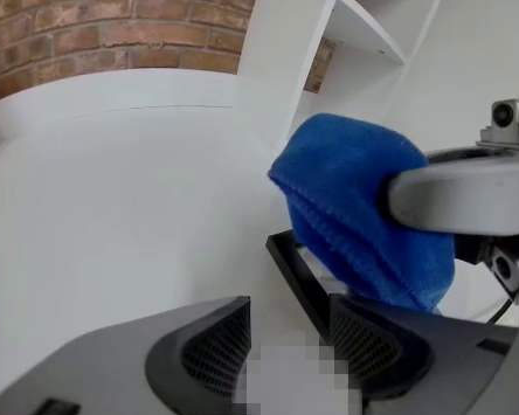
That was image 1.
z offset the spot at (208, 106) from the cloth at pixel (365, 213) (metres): 0.32
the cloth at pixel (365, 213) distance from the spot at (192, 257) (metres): 0.12
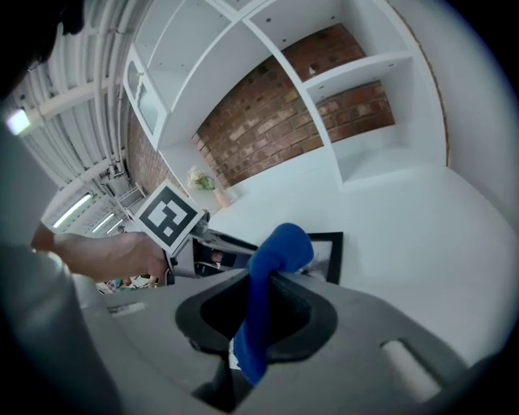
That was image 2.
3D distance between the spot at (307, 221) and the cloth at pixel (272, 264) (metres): 0.18
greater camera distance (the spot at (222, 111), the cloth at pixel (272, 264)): spot at (222, 111)
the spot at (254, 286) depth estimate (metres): 0.09
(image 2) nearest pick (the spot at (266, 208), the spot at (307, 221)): spot at (307, 221)
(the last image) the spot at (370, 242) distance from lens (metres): 0.14
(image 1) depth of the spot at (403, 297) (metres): 0.06
